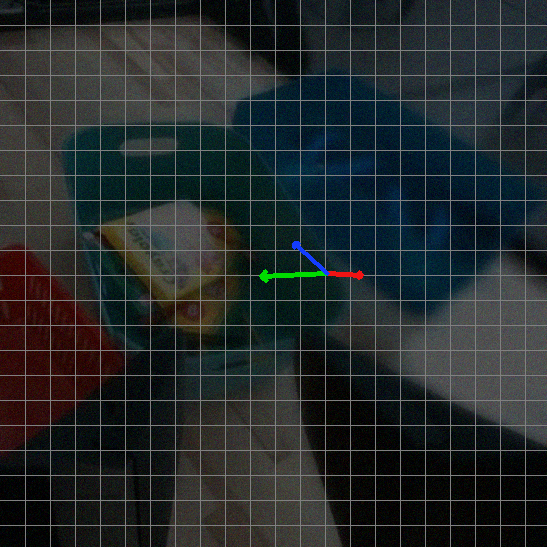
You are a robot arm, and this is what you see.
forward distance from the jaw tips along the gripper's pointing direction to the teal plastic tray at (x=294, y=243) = 244 millimetres
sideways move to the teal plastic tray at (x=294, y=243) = right by 54 millimetres
